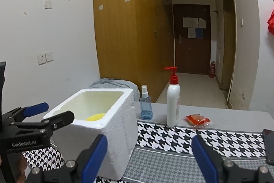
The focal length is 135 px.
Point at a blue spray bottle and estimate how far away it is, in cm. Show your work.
Location: (146, 104)
Endpoints: (144, 84), (146, 120)
Size in the image = √((146 - 144)² + (120 - 84)²) = 36 px
Physical size ≈ 13.4 cm
Depth = focal length × physical size / size in the image = 135 × 13.4 / 36 = 50.2 cm
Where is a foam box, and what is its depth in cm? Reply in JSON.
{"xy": [116, 133], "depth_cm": 24.3}
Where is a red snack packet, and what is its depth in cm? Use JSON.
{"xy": [196, 119], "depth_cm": 44.1}
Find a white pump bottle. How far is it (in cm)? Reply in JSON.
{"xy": [173, 100], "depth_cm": 40.6}
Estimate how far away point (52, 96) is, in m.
1.051
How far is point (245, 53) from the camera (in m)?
1.238
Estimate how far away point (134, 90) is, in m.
1.520
